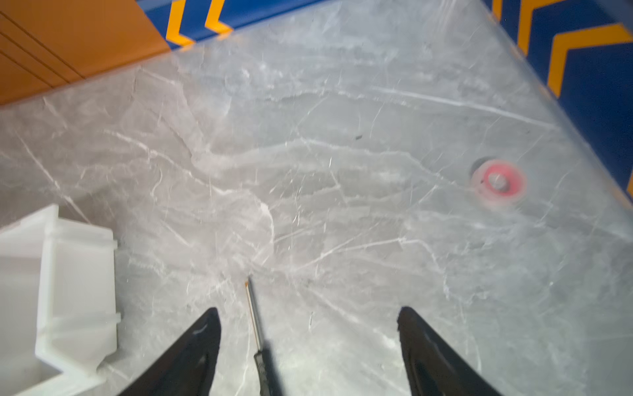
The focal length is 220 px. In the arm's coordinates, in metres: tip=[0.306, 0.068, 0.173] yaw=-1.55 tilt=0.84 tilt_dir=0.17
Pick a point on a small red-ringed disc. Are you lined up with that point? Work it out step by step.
Small red-ringed disc: at (498, 181)
Going straight down, the gripper lands at: (336, 300)
Offset right in the picture ≈ 0.194 m
Offset up in the picture ≈ 0.123 m
Picture right, in the arm's axes = (cos(yaw), sin(yaw)) = (cos(-1.55), sin(-1.55)) = (0.021, -1.000)
Picture up, in the arm's axes = (-sin(yaw), cos(yaw)) = (1.000, 0.021)
Move = offset right · picture right + offset up · picture up = 0.194 · (0.021, -1.000) + 0.123 · (1.000, 0.021) = (0.127, -0.191) m
Goal = tip + move = (0.306, 0.068) + (0.127, -0.191) = (0.433, -0.123) m
Distance to move = √(0.127² + (-0.191)²) = 0.229 m
Lined up (within 0.02 m)? 0.229 ≥ 0.02, so no
